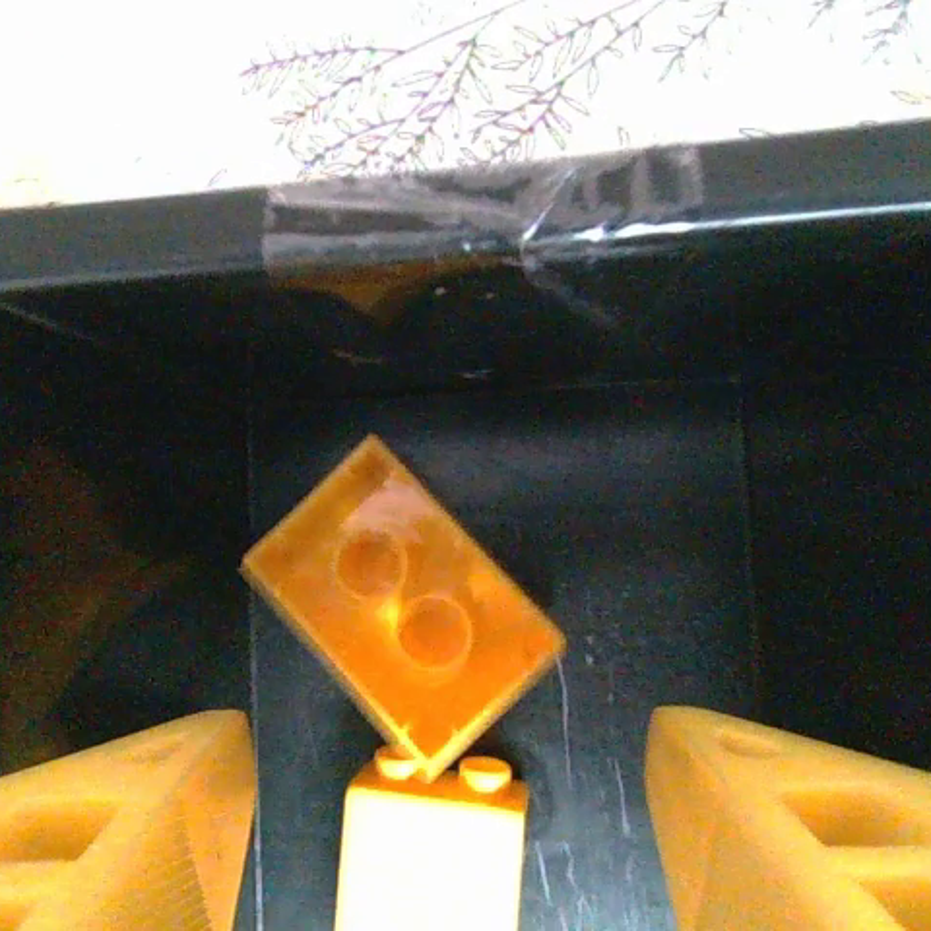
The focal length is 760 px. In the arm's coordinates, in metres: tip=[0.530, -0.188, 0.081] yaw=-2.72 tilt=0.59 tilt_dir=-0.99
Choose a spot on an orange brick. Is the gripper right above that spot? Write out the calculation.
Orange brick: at (400, 625)
Where the gripper would land: (468, 702)
Offset right in the image ≈ -0.010 m
Offset up in the image ≈ 0.012 m
Image right, in the arm's axes = (cos(yaw), sin(yaw)) = (cos(-2.72), sin(-2.72)) = (-0.912, -0.409)
Image up, in the arm's axes = (-sin(yaw), cos(yaw)) = (0.409, -0.912)
Move = offset right × image right + offset up × image up = -0.010 × (-0.912, -0.409) + 0.012 × (0.409, -0.912) = (0.014, -0.007) m
New position = tip + move = (0.530, -0.188) + (0.014, -0.007) = (0.544, -0.195) m
Length of the move = √(0.014² + (-0.007)²) = 0.016 m
Lined up (within 0.02 m)? 0.016 < 0.02, so yes
